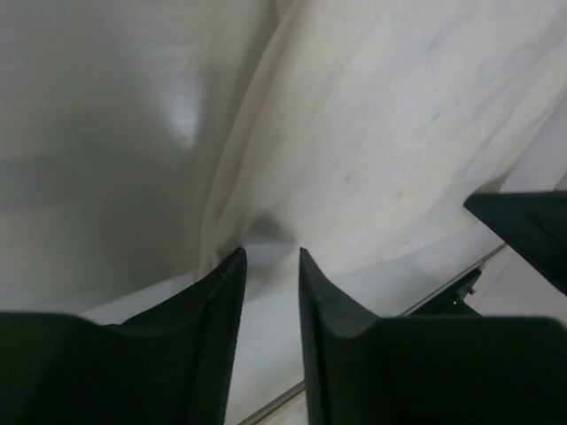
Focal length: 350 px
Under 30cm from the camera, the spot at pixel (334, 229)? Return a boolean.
true
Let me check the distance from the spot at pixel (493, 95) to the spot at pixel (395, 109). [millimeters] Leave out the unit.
79
